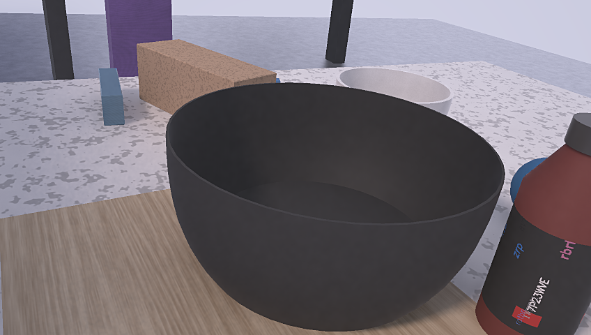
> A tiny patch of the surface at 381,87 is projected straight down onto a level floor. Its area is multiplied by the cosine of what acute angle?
around 84°
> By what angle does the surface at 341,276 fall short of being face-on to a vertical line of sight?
around 84°
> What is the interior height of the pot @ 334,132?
around 8.4 cm
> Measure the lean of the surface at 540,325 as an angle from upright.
around 0°
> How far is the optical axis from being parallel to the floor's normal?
around 63°
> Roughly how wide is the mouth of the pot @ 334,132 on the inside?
around 20.9 cm
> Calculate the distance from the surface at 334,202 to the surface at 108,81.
around 30.3 cm
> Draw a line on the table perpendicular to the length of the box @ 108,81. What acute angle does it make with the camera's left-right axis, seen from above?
around 25°
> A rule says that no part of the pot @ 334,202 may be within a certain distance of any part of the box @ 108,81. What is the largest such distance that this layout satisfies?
around 17.2 cm
